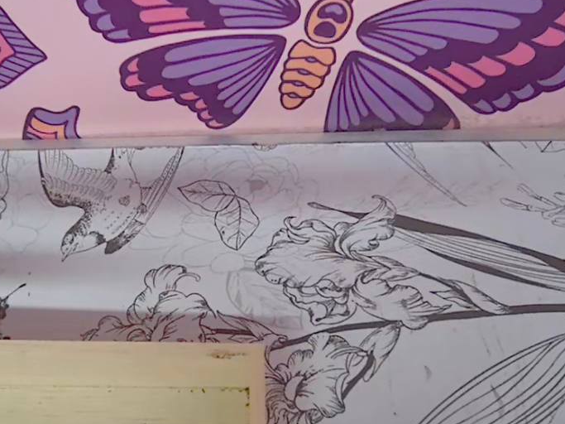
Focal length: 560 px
### Say the depth of the surface at (133, 285).
[1] 23 centimetres
[2] 34 centimetres
[3] 16 centimetres
[4] 11 centimetres
[2] 34 centimetres

### Estimate how far from the lens the surface at (448, 58) is.
[1] 10 centimetres
[2] 82 centimetres
[3] 41 centimetres
[4] 20 centimetres
[3] 41 centimetres

### Is it the surface at (226, 200) or the surface at (134, 421) that's farther from the camera?
[1] the surface at (226, 200)
[2] the surface at (134, 421)
[1] the surface at (226, 200)

### Can you estimate how far the surface at (134, 421) is from the surface at (59, 275)?
[1] 11 centimetres
[2] 8 centimetres
[1] 11 centimetres

### What is the distance between the camera and the surface at (59, 275)?
[1] 75 centimetres
[2] 34 centimetres
[2] 34 centimetres

### Depth estimate for the surface at (5, 421), please.
[1] 28 centimetres
[2] 19 centimetres
[1] 28 centimetres

